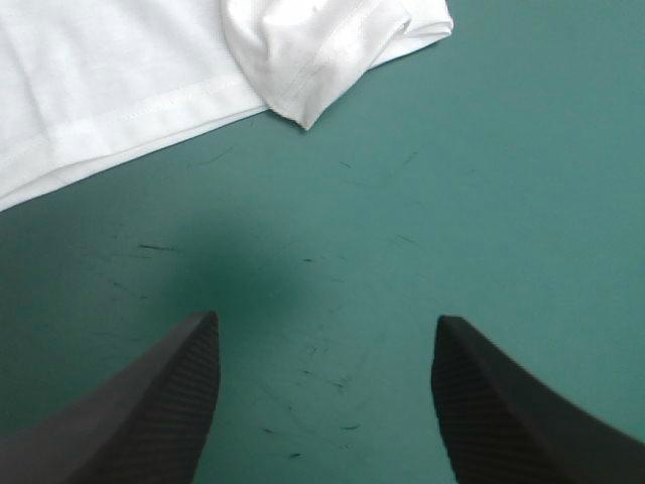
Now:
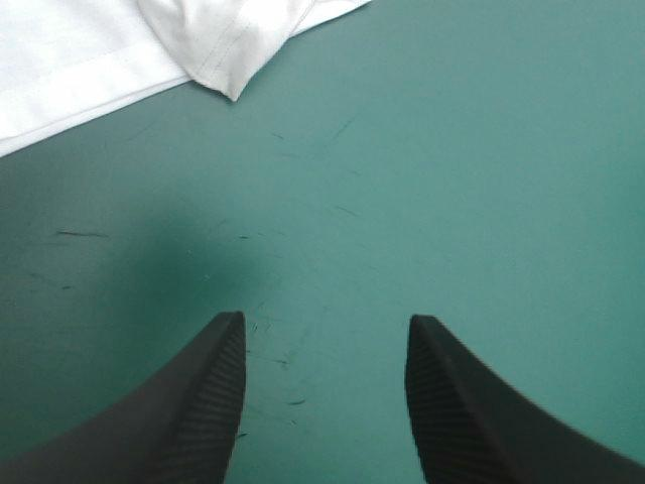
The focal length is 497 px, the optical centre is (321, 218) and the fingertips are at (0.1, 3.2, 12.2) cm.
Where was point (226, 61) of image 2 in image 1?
[303, 92]
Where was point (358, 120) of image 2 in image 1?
[424, 152]
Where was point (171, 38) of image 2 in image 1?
[254, 71]
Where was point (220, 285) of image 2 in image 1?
[283, 305]
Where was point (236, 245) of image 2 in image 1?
[300, 267]
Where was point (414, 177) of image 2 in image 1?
[476, 210]
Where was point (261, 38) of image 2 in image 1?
[338, 72]
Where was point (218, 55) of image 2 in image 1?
[296, 88]
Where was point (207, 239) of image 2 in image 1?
[273, 259]
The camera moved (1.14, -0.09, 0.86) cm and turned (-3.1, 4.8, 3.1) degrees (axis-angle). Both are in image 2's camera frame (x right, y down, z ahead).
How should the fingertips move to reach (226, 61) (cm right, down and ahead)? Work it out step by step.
Match in image 1: (303, 92)
Lens distortion: small
Corrected for the turn = (303, 92) rotated by (3.1, -4.8, -3.1) degrees = (253, 64)
Shift in x = 253 - 226 = 27 px
Pixels from centre = 253 - 321 = -68 px
Depth = (focal length * move right - pixels from centre * move ahead) / shift = (497 * 1.14 - (-68) * 0.86) / 27 = (566.58 - (-58.48)) / 27 = 625.06 / 27 = 23.2 cm
Right of the camera = (x - centre x) * depth / focal length = (226 - 321) * 23.2 / 497 = -4.4 cm
Down from the camera = (y - centre y) * depth / focal length = (61 - 218) * 23.2 / 497 = -7.3 cm
Offset = (right, down, depth) - fingertips = (-4.4, -7.3, 23.2) - (0.1, 3.2, 12.2) = (-4.5, -10.5, 11.0) cm
Between the fingers? no
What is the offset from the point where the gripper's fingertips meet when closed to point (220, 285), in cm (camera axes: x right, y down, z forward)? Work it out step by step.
Match in image 1: (283, 305)
Lens distortion: small
Corrected for the turn = (283, 305) rotated by (3.1, -4.8, -3.1) degrees = (245, 281)
Shift in x = 245 - 220 = 25 px
Pixels from centre = 245 - 321 = -76 px
Depth = (focal length * move right - pixels from centre * move ahead) / shift = (497 * 1.14 - (-76) * 0.86) / 25 = (566.58 - (-65.36)) / 25 = 631.94 / 25 = 25.3 cm
Right of the camera = (x - centre x) * depth / focal length = (220 - 321) * 25.3 / 497 = -5.1 cm
Down from the camera = (y - centre y) * depth / focal length = (285 - 218) * 25.3 / 497 = 3.4 cm
Offset = (right, down, depth) - fingertips = (-5.1, 3.4, 25.3) - (0.1, 3.2, 12.2) = (-5.2, 0.2, 13.1) cm
Between the fingers? no
